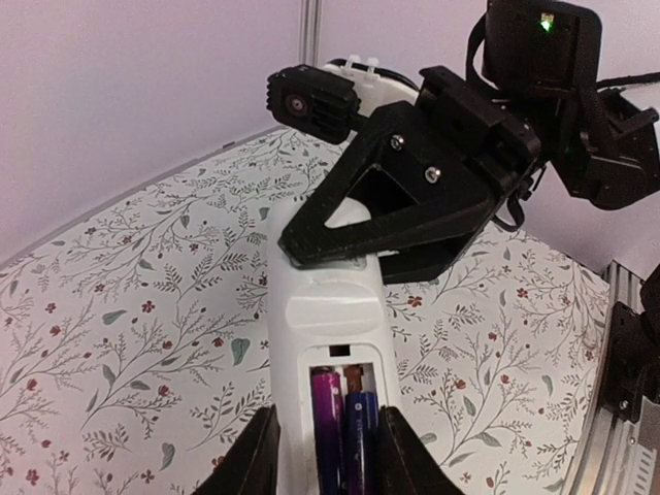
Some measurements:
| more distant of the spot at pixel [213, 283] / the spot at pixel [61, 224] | the spot at pixel [61, 224] |
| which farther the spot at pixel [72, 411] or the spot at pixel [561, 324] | the spot at pixel [561, 324] |
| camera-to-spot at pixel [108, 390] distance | 28.6 centimeters |
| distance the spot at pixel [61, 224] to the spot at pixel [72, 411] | 34.4 centimeters |
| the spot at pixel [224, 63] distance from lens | 58.2 centimeters |
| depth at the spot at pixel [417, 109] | 14.9 centimeters |
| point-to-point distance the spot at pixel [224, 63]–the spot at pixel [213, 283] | 42.6 centimeters |
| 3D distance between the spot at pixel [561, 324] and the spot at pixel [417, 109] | 40.1 centimeters |
